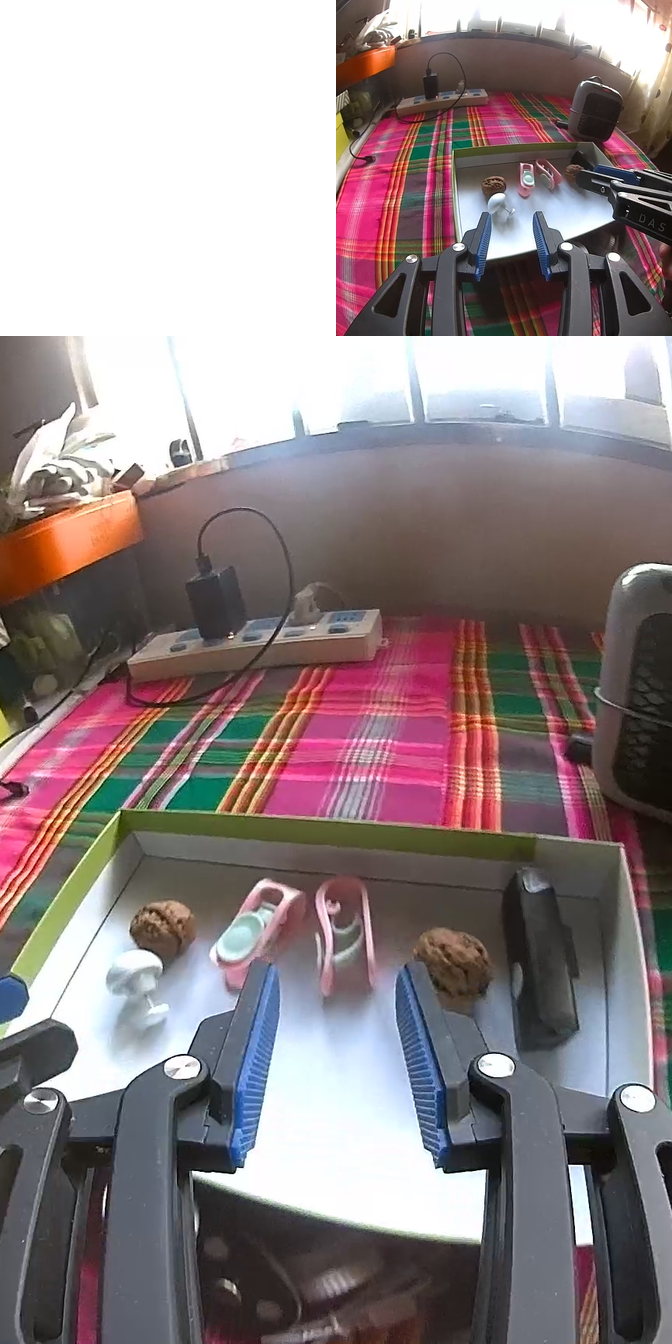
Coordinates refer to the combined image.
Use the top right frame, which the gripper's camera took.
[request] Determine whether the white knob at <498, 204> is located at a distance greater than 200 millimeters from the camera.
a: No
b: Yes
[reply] a: No
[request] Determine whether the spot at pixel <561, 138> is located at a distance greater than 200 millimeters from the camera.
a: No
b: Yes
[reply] b: Yes
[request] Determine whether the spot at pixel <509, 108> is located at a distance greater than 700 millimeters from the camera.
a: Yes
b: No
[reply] b: No
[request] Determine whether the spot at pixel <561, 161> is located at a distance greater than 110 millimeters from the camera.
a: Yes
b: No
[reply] a: Yes
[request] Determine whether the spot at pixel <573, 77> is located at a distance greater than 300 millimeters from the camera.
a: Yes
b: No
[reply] a: Yes
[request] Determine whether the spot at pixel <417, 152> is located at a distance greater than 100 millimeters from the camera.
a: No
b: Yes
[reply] b: Yes
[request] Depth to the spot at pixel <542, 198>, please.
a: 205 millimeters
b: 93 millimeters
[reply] a: 205 millimeters
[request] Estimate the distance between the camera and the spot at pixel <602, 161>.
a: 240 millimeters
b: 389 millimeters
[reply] a: 240 millimeters
